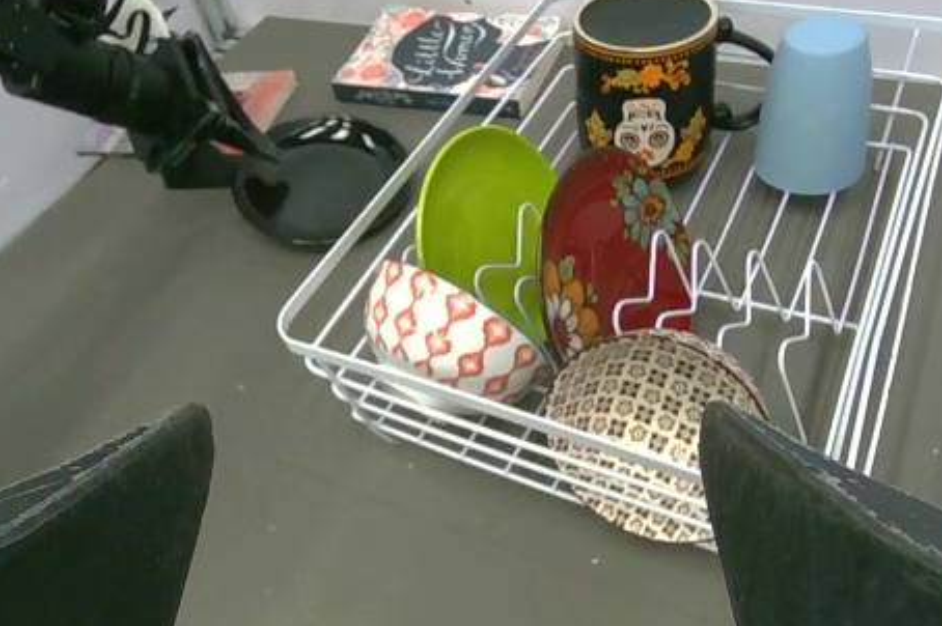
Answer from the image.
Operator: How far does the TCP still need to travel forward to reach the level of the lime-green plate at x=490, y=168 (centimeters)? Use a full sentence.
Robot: In the pointing direction, the distance still to close between the jaws and the lime-green plate at x=490, y=168 is 32.4 centimeters.
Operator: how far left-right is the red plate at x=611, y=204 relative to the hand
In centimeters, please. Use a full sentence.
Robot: For the fingers to line up with the red plate at x=611, y=204, the hand should shift 8.7 centimeters right.
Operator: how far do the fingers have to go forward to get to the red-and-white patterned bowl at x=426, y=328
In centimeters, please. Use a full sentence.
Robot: The forward distance from the fingertips along the gripper's axis to the red-and-white patterned bowl at x=426, y=328 is 18.6 centimeters.
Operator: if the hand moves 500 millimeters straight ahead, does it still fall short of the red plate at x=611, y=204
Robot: No.
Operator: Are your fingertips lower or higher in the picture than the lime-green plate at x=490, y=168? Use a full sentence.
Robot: The fingertips are lower in the picture.
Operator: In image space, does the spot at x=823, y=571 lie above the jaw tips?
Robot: No.
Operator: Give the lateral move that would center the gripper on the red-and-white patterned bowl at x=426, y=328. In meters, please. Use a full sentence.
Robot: Laterally, the red-and-white patterned bowl at x=426, y=328 lies away from the gripper tips by 0.021 meters left.
